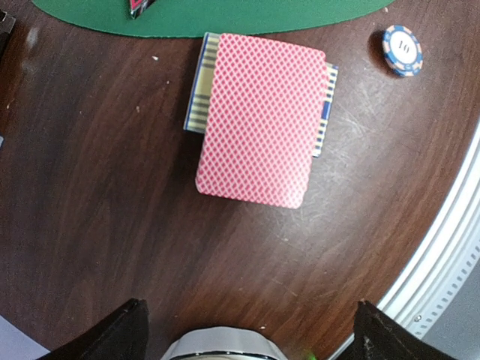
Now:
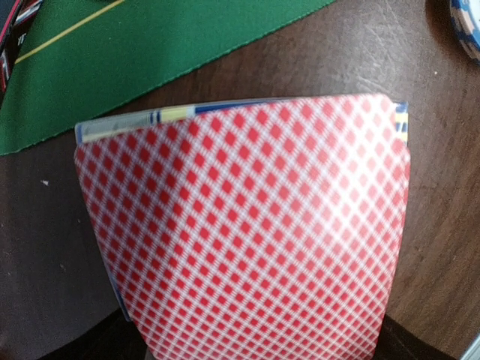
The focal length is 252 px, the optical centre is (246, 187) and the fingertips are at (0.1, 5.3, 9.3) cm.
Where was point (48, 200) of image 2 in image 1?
[152, 67]
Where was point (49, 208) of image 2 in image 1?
[150, 72]
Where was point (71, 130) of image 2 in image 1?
[186, 38]
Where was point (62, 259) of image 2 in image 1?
[141, 102]
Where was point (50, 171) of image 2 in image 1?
[161, 53]
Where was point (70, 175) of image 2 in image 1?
[173, 59]
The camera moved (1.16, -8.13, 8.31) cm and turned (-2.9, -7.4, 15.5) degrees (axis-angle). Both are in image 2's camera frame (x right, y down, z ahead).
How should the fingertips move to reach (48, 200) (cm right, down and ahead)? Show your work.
In image 1: (152, 67)
Lens distortion: too large to triangulate
Estimated depth ≈ 8.1 cm
Right of the camera ≈ -8.0 cm
Down from the camera ≈ 0.5 cm
Offset = (right, down, depth) − fingertips = (-8.0, 0.5, 8.1) − (0.1, 5.3, 9.3) = (-8.1, -4.8, -1.2) cm
If I closed now, would that point be between the fingertips? no
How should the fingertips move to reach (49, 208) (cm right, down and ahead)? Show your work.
In image 1: (150, 72)
Lens distortion: too large to triangulate
Estimated depth ≈ 8.2 cm
Right of the camera ≈ -8.1 cm
Down from the camera ≈ 0.9 cm
Offset = (right, down, depth) − fingertips = (-8.1, 0.9, 8.2) − (0.1, 5.3, 9.3) = (-8.2, -4.4, -1.1) cm
If I closed now, would that point be between the fingertips? no
